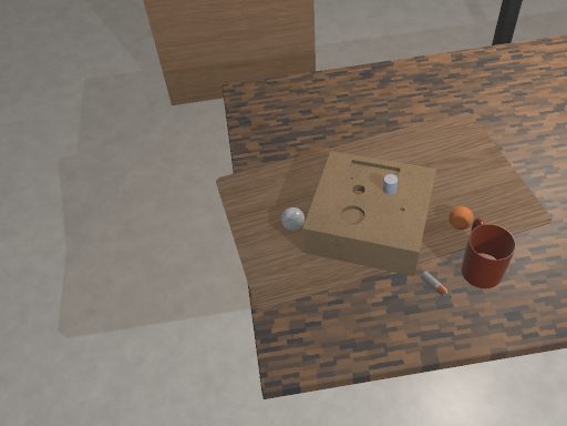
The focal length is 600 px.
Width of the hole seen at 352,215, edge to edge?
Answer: 4.2 cm
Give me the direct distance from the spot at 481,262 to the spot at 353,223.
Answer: 21.8 cm
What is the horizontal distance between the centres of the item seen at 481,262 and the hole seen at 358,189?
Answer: 24.5 cm
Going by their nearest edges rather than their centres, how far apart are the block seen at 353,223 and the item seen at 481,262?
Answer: 7.3 cm
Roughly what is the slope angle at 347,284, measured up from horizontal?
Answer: 6°
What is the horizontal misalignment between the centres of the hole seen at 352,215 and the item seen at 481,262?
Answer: 23.2 cm
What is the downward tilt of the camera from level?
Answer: 51°
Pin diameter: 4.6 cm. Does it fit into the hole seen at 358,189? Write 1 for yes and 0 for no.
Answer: 0
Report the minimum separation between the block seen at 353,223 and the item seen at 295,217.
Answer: 1.4 cm
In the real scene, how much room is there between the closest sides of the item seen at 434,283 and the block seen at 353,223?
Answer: 1.0 cm
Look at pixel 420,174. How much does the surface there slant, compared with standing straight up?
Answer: 90°
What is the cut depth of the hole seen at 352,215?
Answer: 0.9 cm
